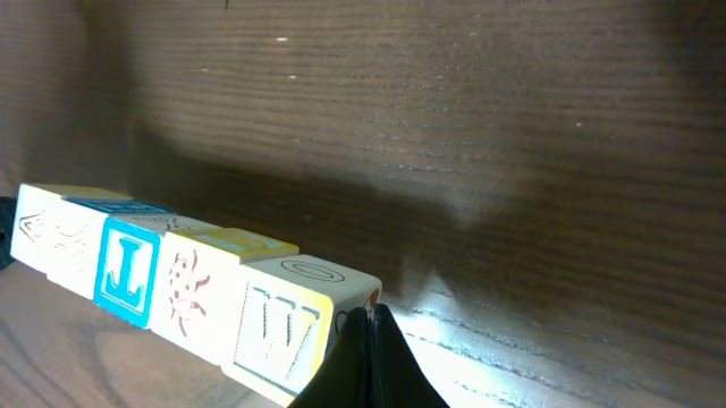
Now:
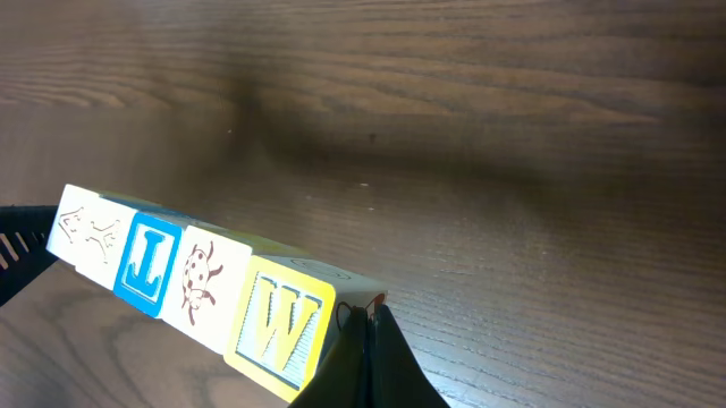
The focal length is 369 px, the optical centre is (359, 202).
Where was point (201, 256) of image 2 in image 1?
moved
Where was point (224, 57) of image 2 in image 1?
out of view
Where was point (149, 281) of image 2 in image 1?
moved
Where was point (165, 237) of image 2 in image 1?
moved
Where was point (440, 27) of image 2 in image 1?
out of view
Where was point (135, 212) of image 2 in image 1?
moved
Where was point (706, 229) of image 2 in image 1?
out of view
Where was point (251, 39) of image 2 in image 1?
out of view
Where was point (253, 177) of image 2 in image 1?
[131, 48]
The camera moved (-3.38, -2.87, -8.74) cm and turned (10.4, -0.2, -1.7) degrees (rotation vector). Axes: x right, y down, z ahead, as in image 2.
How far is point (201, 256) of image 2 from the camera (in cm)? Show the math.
Match in image 1: it moved, so can't triangulate
Estimated depth ≈ 11.2 cm
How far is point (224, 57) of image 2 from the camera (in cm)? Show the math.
Match in image 1: out of view, so can't triangulate
Estimated depth ≈ 33.5 cm
